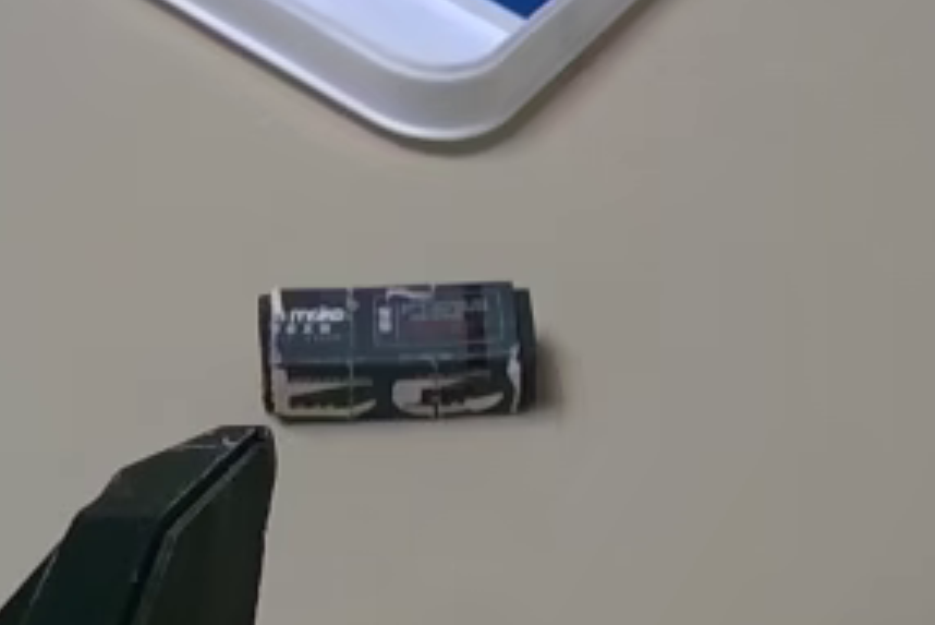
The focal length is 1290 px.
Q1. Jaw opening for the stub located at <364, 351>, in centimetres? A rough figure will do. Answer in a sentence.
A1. Side to side, the width of the stub located at <364, 351> is about 2cm.

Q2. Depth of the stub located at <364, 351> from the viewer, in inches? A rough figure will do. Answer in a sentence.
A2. The stub located at <364, 351> lies at roughly 8in from the camera.

